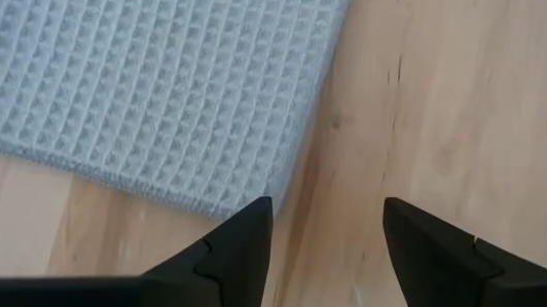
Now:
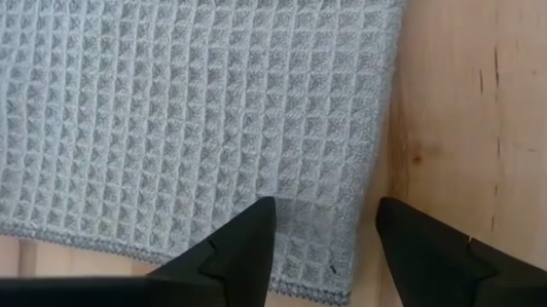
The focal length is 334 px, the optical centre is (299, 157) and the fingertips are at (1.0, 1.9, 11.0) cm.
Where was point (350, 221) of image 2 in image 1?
[287, 161]
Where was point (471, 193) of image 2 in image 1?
[371, 154]
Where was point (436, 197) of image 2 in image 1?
[346, 154]
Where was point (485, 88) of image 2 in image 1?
[391, 81]
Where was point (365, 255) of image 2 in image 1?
[290, 190]
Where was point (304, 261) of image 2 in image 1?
[241, 191]
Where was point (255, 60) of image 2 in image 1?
[229, 28]
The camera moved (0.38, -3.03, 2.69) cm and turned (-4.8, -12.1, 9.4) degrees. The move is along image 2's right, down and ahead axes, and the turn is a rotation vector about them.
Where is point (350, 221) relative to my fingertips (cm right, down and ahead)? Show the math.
In image 1: (287, 161)
Lens distortion: small
With the camera's turn undone = (287, 161) rotated by (4.8, 12.1, -9.4) degrees = (356, 129)
Shift in y = 129 − 221 = -92 px
Pixels from centre = 129 − 157 = -28 px
Depth = (focal length × move down − pixels from centre × move ahead) / shift = (334 × (-3.03) − (-28) × 2.69) / (-92) = (-1012.02 − (-75.32)) / (-92) = -936.7 / (-92) = 10.2 cm
Right of the camera = (x − centre x) × depth / focal length = (350 − 299) × 10.2 / 334 = 1.6 cm
Down from the camera = (y − centre y) × depth / focal length = (221 − 157) × 10.2 / 334 = 2.0 cm
Offset = (right, down, depth) − fingertips = (1.6, 2.0, 10.2) − (1.0, 1.9, 11.0) = (0.6, 0.1, -0.8) cm
If I closed now, would that point be between the fingertips? yes
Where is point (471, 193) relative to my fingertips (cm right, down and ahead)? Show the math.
In image 1: (371, 154)
Lens distortion: small
With the camera's turn undone = (371, 154) rotated by (4.8, 12.1, -9.4) degrees = (446, 106)
Shift in y = 106 − 193 = -87 px
Pixels from centre = 106 − 157 = -51 px
Depth = (focal length × move down − pixels from centre × move ahead) / shift = (334 × (-3.03) − (-51) × 2.69) / (-87) = (-1012.02 − (-137.19)) / (-87) = -874.83 / (-87) = 10.1 cm
Right of the camera = (x − centre x) × depth / focal length = (471 − 299) × 10.1 / 334 = 5.2 cm
Down from the camera = (y − centre y) × depth / focal length = (193 − 157) × 10.1 / 334 = 1.1 cm
Offset = (right, down, depth) − fingertips = (5.2, 1.1, 10.1) − (1.0, 1.9, 11.0) = (4.2, -0.8, -0.9) cm
If I closed now, would that point be between the fingertips? maybe
